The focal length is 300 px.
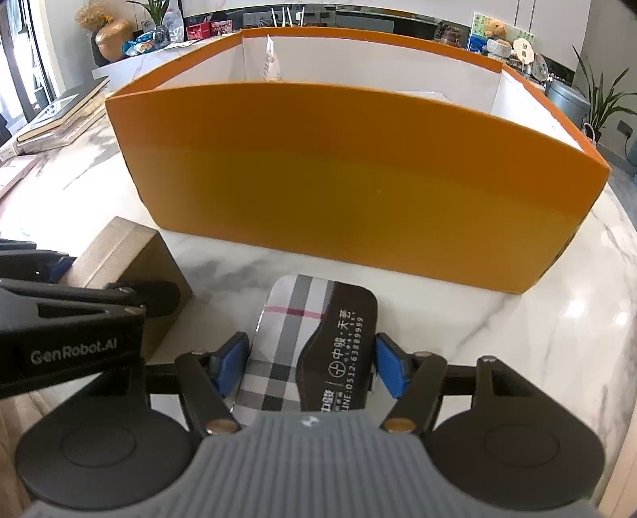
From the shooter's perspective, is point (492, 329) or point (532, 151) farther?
point (492, 329)

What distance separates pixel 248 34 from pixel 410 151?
0.27 meters

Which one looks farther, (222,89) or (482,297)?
(482,297)

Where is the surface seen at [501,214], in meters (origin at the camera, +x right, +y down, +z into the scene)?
(0.098, -0.025, 0.140)

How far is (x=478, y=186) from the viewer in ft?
0.43

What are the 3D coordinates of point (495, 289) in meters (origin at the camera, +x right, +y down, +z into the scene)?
(0.125, 0.021, 0.187)

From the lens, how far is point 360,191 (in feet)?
0.50

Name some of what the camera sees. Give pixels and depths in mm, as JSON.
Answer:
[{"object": "plaid case", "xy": [313, 351], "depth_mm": 127}]

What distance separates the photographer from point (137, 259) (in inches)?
5.05

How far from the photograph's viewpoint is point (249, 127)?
0.447 ft

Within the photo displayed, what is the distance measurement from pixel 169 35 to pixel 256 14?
0.64m

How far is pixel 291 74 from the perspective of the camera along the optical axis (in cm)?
29.8

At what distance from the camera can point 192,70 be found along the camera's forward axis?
0.21 meters

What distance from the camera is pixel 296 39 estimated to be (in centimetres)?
26.4

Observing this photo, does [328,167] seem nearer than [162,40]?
Yes

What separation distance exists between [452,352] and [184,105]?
201mm

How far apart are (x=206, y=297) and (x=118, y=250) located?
6.9cm

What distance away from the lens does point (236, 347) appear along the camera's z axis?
0.12m
